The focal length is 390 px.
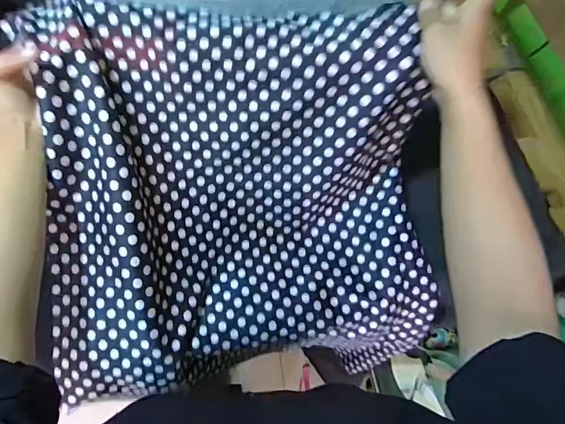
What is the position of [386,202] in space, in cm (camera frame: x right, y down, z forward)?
(13.0, -1.3, 52.9)

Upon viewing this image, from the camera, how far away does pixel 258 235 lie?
532 mm

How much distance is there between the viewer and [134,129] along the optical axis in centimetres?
43.2

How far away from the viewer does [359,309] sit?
0.523 metres

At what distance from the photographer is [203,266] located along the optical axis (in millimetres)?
502

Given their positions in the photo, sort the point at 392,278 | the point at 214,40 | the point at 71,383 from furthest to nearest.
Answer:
the point at 392,278 → the point at 71,383 → the point at 214,40

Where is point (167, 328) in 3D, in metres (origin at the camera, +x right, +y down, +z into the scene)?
(-0.135, 0.134, 0.449)

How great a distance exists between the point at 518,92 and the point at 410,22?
36.6 centimetres

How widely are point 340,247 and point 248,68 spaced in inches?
10.41

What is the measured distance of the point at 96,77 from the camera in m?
0.371

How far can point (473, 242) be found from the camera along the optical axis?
0.387 m

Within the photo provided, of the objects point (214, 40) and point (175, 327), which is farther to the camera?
point (175, 327)

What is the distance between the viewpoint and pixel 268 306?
50.0 centimetres

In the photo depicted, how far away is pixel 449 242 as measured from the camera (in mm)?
409

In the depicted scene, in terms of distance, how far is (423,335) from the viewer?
58.2 cm

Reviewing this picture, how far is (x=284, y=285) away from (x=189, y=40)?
31.5cm

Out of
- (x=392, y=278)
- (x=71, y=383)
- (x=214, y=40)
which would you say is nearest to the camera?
(x=214, y=40)

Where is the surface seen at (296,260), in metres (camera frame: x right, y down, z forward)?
(0.015, 0.063, 0.535)

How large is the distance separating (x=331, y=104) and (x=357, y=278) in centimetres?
22.6

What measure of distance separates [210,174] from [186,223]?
2.72 inches

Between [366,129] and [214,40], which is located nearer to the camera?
[214,40]

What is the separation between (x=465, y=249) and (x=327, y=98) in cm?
20.1

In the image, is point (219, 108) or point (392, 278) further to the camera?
point (392, 278)
